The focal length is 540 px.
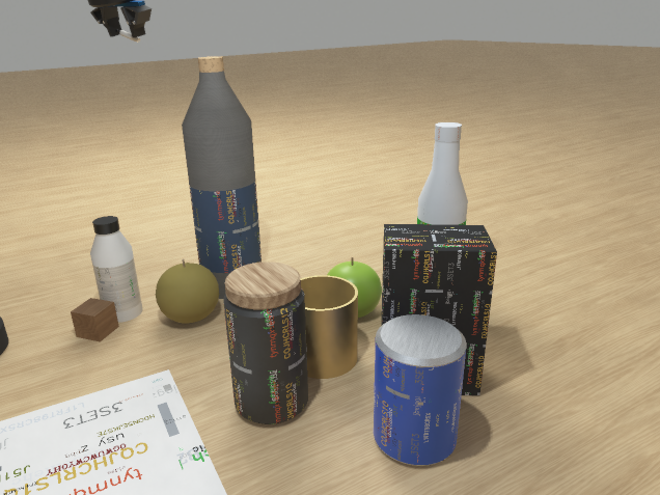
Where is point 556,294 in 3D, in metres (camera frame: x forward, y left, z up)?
(0.734, -0.304, -0.062)

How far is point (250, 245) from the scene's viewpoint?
2.352ft

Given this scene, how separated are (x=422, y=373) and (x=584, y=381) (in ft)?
0.801

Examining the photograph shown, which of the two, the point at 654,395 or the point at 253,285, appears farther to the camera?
the point at 654,395

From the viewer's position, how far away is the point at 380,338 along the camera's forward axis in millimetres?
445

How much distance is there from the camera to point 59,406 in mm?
532

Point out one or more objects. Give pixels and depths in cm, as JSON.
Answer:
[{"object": "bottle", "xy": [221, 174], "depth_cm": 66.0}, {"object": "cube", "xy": [94, 320], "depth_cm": 62.5}, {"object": "mug", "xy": [330, 325], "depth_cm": 54.5}]

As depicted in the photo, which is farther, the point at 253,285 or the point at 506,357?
the point at 506,357

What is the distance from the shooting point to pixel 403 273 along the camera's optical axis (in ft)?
1.624

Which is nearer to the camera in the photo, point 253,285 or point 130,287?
point 253,285

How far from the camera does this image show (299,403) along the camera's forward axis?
0.509 metres

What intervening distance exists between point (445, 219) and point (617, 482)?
31.9 cm

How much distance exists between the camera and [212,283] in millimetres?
659

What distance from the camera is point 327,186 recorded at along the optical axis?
119.4 centimetres

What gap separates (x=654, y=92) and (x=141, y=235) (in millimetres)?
2242

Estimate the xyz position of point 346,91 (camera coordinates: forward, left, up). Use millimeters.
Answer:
(2557, -74, 743)

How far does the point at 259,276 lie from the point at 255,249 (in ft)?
0.830

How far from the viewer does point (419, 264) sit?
1.608 feet
